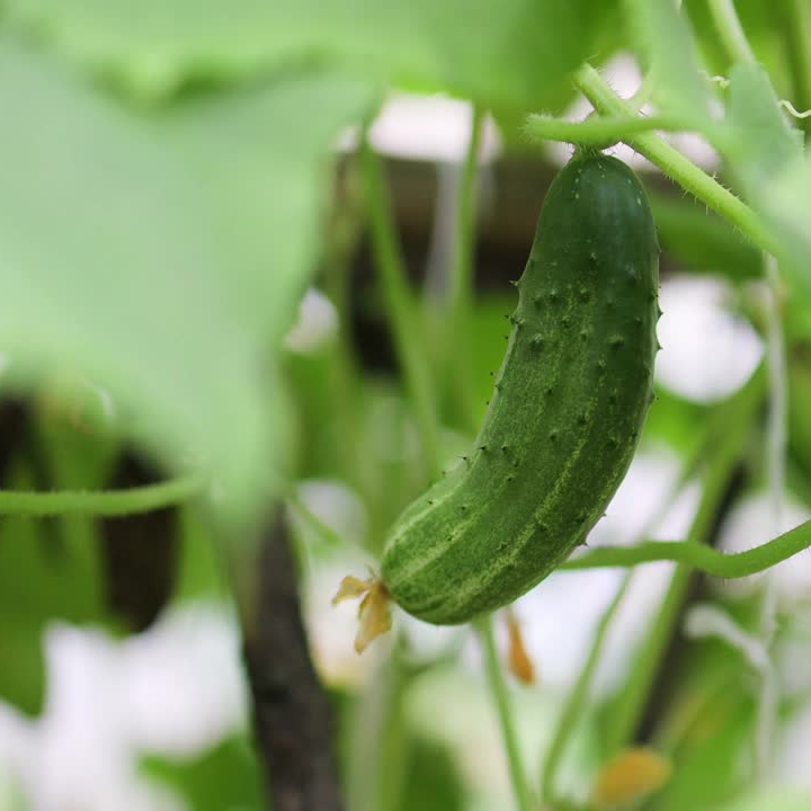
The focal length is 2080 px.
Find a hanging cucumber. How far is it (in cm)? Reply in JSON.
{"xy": [545, 409], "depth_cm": 44.4}
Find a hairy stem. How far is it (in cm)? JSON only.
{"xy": [755, 554], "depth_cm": 42.4}
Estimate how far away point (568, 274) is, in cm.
44.7
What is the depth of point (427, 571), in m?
0.478
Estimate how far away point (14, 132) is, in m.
0.298
